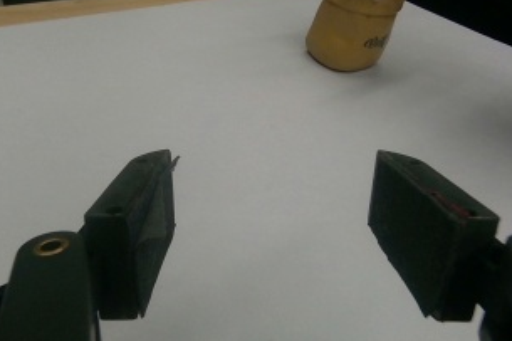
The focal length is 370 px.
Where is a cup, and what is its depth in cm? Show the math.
Location: (353, 22)
Endpoints: (319, 6), (388, 35)
Span in pixels = √((388 − 319)² + (35 − 6)²) = 75 px
Real span ≈ 7.5 cm
Depth = focal length × real span / span in pixels = 370 × 7.5 / 75 = 37.0 cm
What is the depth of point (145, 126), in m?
0.267
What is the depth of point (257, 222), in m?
0.217
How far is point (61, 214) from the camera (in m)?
0.201
